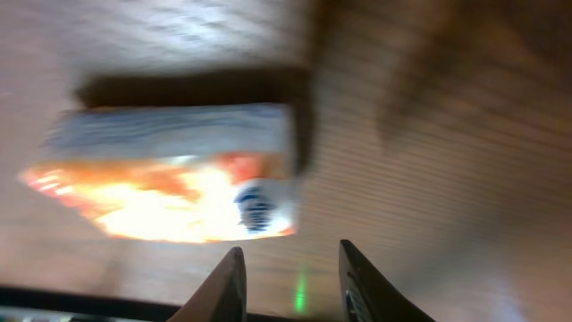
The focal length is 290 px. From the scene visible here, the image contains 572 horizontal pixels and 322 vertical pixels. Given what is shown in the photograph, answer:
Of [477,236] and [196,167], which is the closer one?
[196,167]

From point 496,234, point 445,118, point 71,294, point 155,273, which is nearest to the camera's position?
point 445,118

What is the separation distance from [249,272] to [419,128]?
180 millimetres

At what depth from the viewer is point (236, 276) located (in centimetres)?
8.2

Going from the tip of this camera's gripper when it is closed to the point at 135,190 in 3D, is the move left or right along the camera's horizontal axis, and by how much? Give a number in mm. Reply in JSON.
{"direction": "left", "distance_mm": 43}

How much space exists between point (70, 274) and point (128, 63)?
0.265 meters

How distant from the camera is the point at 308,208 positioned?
14.5 centimetres

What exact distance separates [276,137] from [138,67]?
0.045m

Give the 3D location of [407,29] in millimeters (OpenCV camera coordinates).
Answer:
(31, -32, 71)

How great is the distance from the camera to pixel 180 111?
8.5 centimetres

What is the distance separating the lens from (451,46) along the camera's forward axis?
0.074 m

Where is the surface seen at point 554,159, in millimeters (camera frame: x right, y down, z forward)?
(101, 0, 107)

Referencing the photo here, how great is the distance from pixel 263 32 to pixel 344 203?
0.299 feet

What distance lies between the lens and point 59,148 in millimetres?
81

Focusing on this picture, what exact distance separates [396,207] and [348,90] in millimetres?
76

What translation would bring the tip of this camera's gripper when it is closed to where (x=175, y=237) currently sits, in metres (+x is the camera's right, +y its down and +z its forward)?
(-0.040, -0.006, 0.013)

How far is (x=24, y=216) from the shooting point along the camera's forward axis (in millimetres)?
168

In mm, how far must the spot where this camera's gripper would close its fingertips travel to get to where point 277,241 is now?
86

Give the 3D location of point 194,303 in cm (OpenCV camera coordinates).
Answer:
(-1.9, 3.1, 6.2)

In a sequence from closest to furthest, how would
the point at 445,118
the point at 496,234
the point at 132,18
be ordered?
the point at 132,18, the point at 445,118, the point at 496,234

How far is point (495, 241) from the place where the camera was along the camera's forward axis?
6.48 inches

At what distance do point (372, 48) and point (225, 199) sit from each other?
2.31 inches

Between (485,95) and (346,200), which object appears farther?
(346,200)

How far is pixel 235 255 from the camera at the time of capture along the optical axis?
3.34 inches

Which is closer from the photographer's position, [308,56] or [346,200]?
[308,56]

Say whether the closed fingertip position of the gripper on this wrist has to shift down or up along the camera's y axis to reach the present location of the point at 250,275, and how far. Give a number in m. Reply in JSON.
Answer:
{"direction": "down", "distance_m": 0.060}

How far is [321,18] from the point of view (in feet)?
0.231
